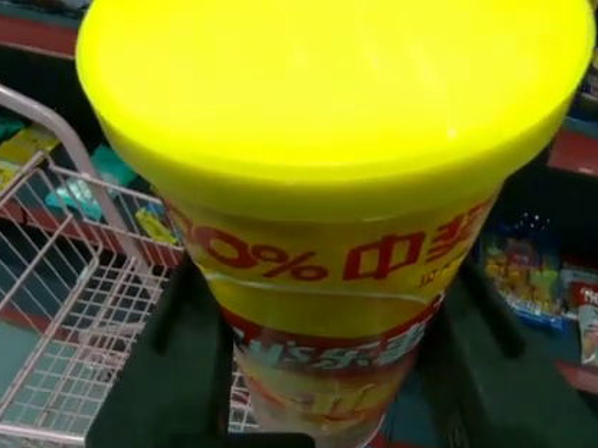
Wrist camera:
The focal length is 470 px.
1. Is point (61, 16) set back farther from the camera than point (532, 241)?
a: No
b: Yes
a
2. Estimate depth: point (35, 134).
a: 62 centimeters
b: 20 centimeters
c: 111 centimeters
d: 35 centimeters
c
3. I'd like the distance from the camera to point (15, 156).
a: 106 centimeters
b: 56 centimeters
a
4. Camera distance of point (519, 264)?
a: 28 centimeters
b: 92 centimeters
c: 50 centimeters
b
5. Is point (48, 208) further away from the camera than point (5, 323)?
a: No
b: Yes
a
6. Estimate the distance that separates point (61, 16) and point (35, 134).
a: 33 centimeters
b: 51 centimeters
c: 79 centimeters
b
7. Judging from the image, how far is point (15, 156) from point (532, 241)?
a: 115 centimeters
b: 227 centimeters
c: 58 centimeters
a
